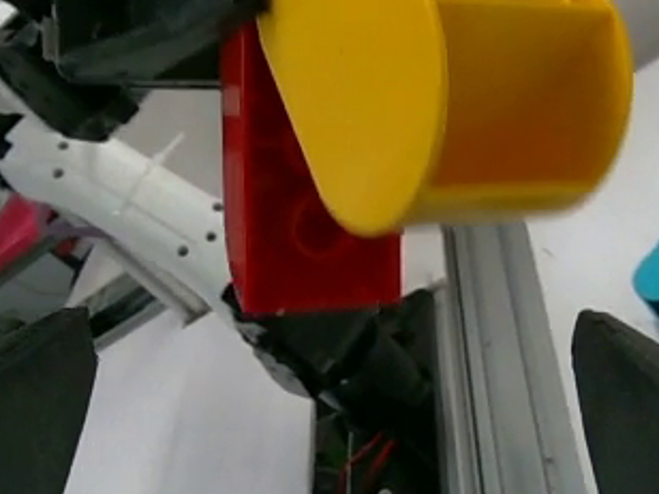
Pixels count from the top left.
**Please estimate how far the point at (x=20, y=435) lies from the point at (x=589, y=22).
1: 0.096m
2: 0.196m**
1

**the point at (x=155, y=150) vs the point at (x=527, y=204), which is further away
1: the point at (x=155, y=150)
2: the point at (x=527, y=204)**
1

**What is the distance between the camera and the point at (x=589, y=22)?
1: 0.870m
2: 0.214m
3: 0.106m
4: 0.432m**
3

**The point at (x=172, y=435): less than 0.36m from camera?
1: No
2: Yes**
1

**Work out how far the point at (x=75, y=486) is from the camera's viewpoint.
1: 0.821m
2: 1.466m**
1

**what depth is the point at (x=300, y=114) at
1: 0.129m
2: 0.039m
3: 0.071m
4: 0.021m**
1

**Let me know the depth of the point at (x=20, y=435).
1: 0.056m
2: 0.178m
3: 0.121m
4: 0.082m**
3

**How far apart, point to point, are the point at (x=172, y=435) and the point at (x=527, y=204)?
1: 0.701m
2: 1.020m**
1

